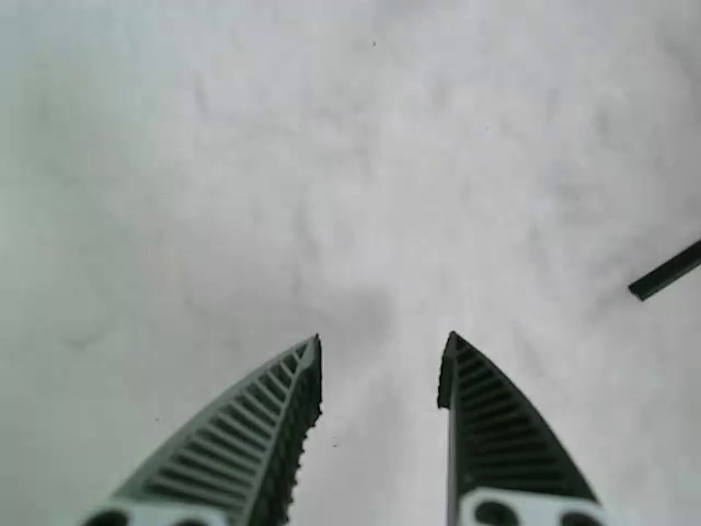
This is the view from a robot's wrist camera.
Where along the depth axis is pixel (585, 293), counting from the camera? 12.9 cm
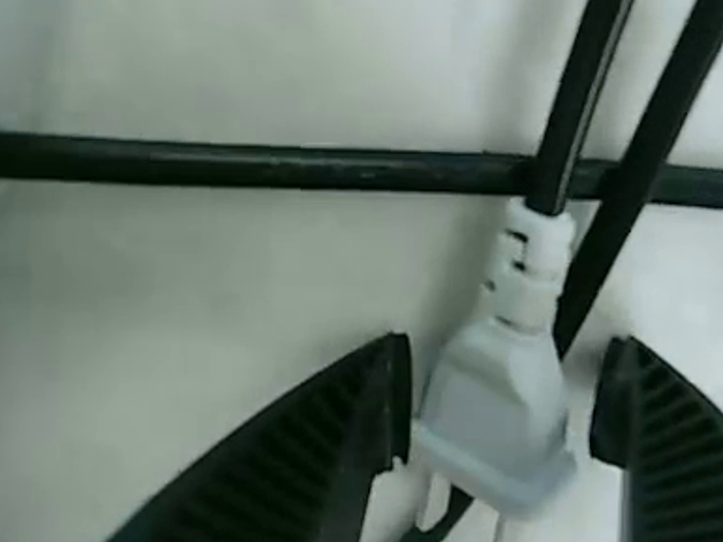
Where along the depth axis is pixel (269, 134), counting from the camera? 11.8 cm
